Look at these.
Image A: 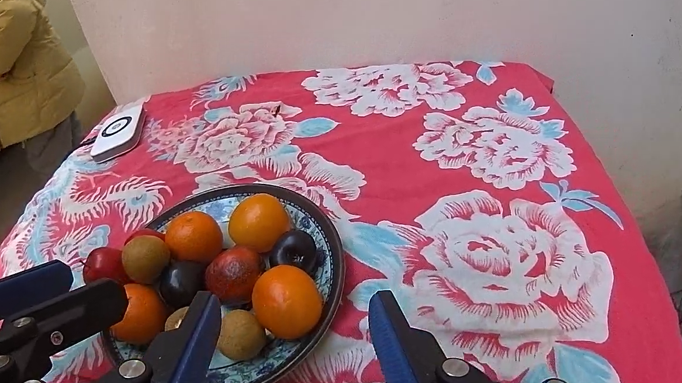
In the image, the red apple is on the left.
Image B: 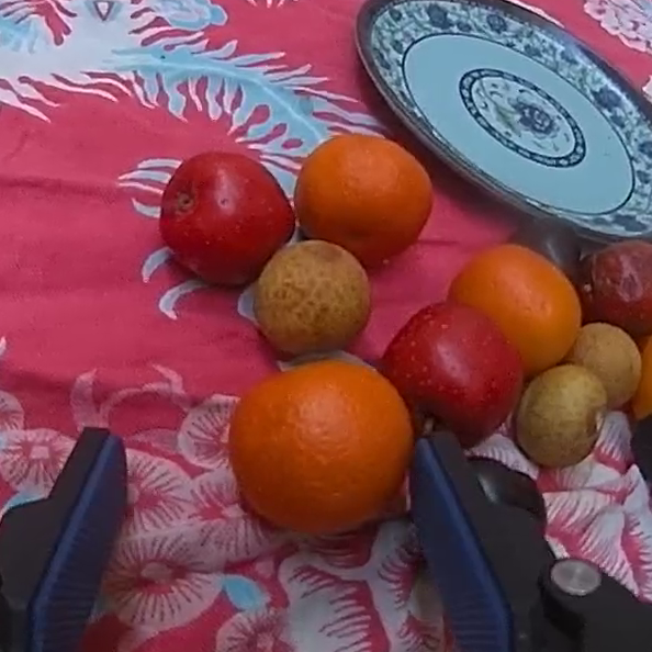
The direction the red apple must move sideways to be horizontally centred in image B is left.
